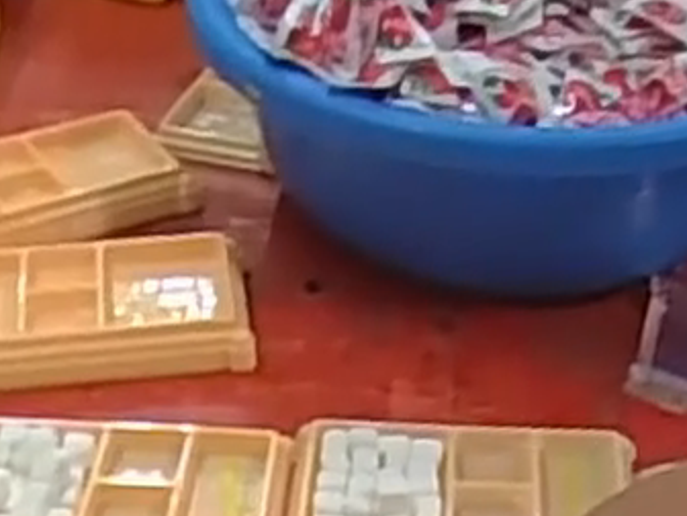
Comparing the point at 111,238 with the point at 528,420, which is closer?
the point at 528,420

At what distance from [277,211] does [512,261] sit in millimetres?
148

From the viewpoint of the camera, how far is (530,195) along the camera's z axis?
0.637 m

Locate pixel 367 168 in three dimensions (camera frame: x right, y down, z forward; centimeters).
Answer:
(1.0, -3.7, 63.6)

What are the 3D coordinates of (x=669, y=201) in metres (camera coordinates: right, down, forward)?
(0.145, -0.025, 0.669)

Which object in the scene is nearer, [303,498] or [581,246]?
[303,498]

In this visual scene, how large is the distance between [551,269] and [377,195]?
0.317ft

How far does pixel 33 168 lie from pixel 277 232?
124 mm

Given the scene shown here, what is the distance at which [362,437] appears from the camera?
0.616 meters

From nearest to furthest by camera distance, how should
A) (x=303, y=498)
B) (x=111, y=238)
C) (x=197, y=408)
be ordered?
(x=303, y=498) → (x=197, y=408) → (x=111, y=238)

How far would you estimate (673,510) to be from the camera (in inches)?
14.67

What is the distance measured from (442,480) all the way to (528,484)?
35 mm

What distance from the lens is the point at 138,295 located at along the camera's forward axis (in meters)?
0.715

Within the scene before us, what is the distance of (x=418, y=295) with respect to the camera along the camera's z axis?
72.0cm

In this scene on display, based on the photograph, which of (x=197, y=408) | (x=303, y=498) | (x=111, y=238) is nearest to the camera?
(x=303, y=498)

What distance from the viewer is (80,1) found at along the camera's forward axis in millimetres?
979

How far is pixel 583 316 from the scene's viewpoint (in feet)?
2.325

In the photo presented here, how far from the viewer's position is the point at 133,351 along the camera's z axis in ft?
2.178

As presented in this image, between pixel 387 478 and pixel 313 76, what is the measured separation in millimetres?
177

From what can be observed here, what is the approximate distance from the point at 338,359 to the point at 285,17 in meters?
0.160

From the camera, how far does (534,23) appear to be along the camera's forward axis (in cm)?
70.0

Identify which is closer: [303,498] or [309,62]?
[303,498]

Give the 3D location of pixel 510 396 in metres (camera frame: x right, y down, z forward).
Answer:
(0.072, 0.060, 0.657)
